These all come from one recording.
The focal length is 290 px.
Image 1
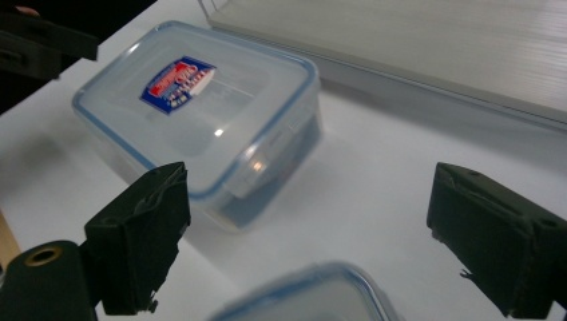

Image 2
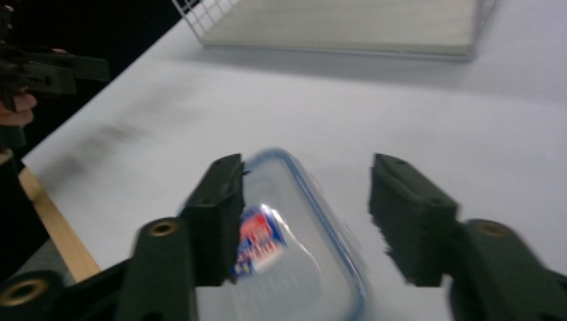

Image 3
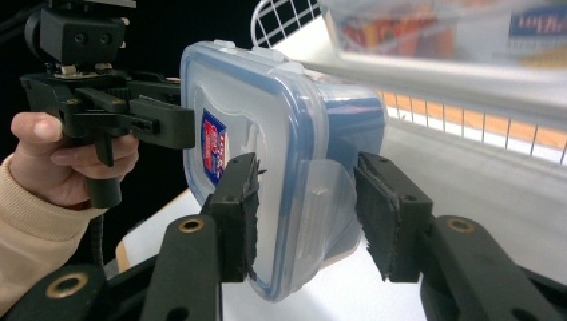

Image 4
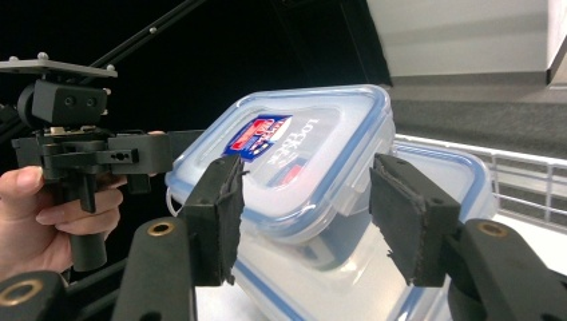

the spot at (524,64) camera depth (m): 1.41
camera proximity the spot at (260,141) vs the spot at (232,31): spot at (260,141)
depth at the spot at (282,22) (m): 1.25
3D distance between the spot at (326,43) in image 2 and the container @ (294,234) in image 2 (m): 0.24
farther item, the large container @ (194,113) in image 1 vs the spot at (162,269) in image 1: large container @ (194,113) in image 1
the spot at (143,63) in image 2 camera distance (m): 0.53
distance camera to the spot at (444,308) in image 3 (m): 0.06
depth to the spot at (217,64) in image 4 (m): 1.17
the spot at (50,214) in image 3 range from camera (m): 0.27
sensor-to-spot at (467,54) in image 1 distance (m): 0.23
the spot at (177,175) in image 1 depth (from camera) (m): 0.09
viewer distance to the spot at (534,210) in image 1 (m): 0.06
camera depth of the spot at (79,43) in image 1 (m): 0.27
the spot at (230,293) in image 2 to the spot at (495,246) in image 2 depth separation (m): 0.09
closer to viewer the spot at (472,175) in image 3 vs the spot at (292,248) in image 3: spot at (292,248) in image 3
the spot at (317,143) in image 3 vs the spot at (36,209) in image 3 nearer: spot at (317,143) in image 3
